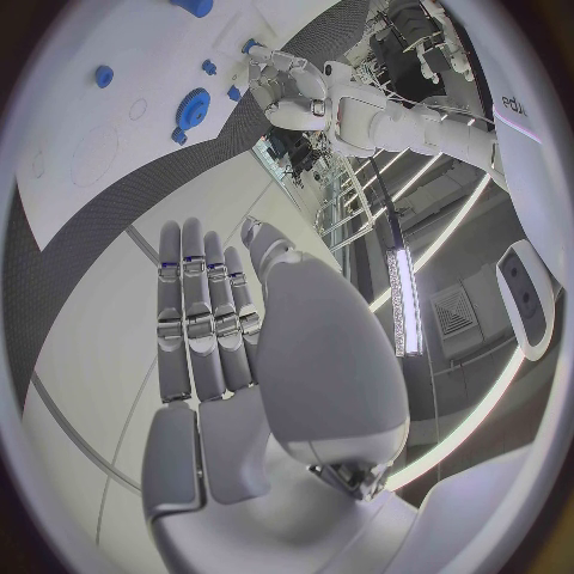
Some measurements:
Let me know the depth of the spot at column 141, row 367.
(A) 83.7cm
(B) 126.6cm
(A)

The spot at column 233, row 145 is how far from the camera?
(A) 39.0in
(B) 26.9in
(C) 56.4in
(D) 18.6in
(D)

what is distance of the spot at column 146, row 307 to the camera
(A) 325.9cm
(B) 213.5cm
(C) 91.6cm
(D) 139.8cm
(C)

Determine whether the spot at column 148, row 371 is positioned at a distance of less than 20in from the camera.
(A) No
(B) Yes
(A)

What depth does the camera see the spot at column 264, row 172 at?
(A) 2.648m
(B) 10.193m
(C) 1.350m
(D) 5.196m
(C)

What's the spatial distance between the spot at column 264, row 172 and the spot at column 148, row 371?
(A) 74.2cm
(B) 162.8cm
(B)

